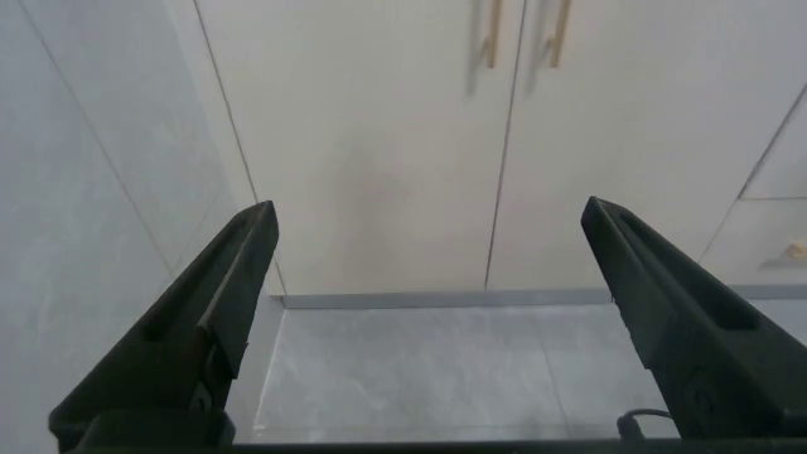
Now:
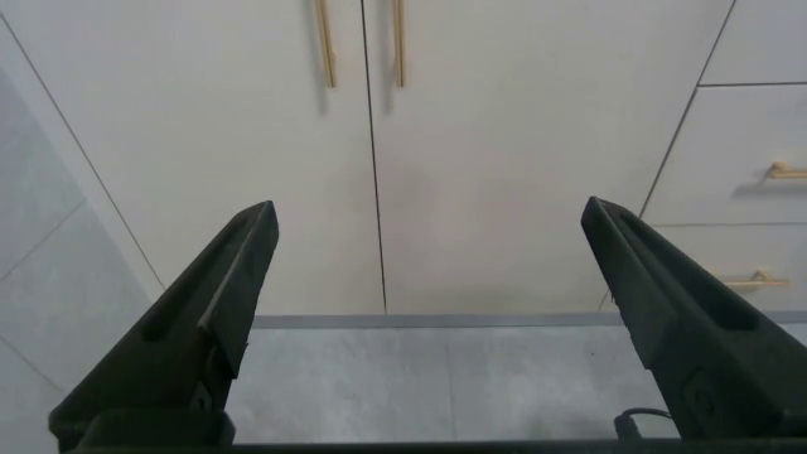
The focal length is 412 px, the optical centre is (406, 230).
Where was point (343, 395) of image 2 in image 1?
[445, 368]
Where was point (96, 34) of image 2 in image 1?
[280, 19]
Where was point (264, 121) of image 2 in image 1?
[416, 101]
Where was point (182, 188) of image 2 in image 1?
[323, 166]
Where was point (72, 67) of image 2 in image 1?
[249, 50]
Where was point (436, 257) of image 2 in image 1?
[544, 232]
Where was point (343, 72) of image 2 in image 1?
[500, 55]
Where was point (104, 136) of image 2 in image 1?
[261, 116]
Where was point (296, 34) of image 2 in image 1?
[466, 19]
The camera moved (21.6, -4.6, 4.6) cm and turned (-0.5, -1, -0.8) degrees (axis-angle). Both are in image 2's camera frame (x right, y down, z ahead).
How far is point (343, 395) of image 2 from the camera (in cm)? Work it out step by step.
Match in image 1: (445, 368)
Lens distortion: small
With the camera's turn undone = (445, 368) rotated by (0.5, 1, 0.8) degrees = (450, 365)
Shift in x = 450 - 343 = 107 px
Pixels from centre = 450 - 406 = 44 px
Depth = (focal length * move right - pixels from centre * move ahead) / shift = (412 * 21.6 - 44 * 4.6) / 107 = (8899.2 - 202.4) / 107 = 8696.8 / 107 = 81.3 cm
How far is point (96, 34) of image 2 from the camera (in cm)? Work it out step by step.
Match in image 1: (280, 19)
Lens distortion: too large to triangulate
Depth by eye: about 47.0 cm
